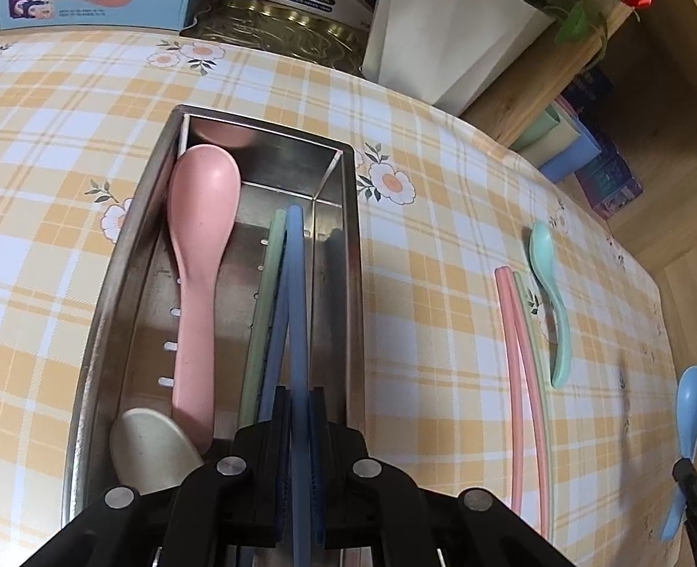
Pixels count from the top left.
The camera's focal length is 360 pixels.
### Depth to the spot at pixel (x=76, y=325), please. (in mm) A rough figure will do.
about 124 mm

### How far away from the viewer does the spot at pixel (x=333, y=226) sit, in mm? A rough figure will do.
about 173 mm

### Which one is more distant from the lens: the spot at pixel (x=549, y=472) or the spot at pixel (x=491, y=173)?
the spot at pixel (x=491, y=173)

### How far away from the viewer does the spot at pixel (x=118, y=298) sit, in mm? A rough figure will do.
about 104 mm

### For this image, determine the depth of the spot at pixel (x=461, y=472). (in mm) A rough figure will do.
about 175 mm

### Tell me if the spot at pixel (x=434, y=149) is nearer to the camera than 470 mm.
yes

